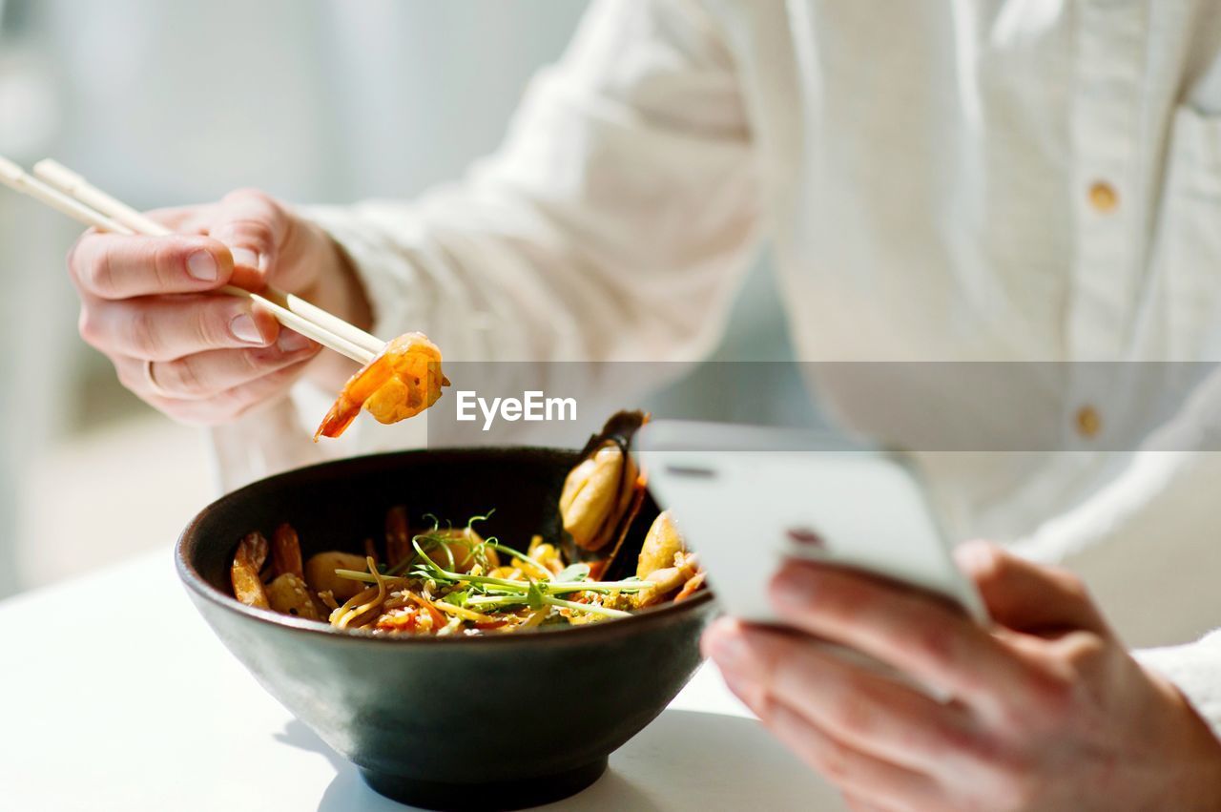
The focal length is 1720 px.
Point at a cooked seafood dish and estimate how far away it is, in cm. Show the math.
Pixel: (483, 567)
Edges: (237, 596), (680, 537)
Apparent size = √((680 - 237)² + (596 - 537)²) = 447 px
Physical size ≈ 16.4 cm
Depth = focal length · physical size / apparent size = 1720 · 16.4 / 447 = 63.1 cm
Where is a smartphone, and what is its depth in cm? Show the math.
Pixel: (796, 510)
Edges: (640, 464), (972, 584)
Apparent size = √((972 - 640)² + (584 - 464)²) = 353 px
Physical size ≈ 9.6 cm
Depth = focal length · physical size / apparent size = 1720 · 9.6 / 353 = 46.8 cm
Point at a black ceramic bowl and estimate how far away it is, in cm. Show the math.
Pixel: (444, 682)
Edges: (191, 525), (641, 727)
Apparent size = √((641 - 191)² + (727 - 525)²) = 493 px
Physical size ≈ 16.0 cm
Depth = focal length · physical size / apparent size = 1720 · 16.0 / 493 = 55.8 cm
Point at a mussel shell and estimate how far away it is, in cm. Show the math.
Pixel: (628, 518)
Edges: (607, 576), (626, 410)
Apparent size = √((626 - 607)² + (576 - 410)²) = 167 px
Physical size ≈ 6.5 cm
Depth = focal length · physical size / apparent size = 1720 · 6.5 / 167 = 66.9 cm
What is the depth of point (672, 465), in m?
0.472
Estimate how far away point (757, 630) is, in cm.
49.8
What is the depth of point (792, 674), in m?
0.489
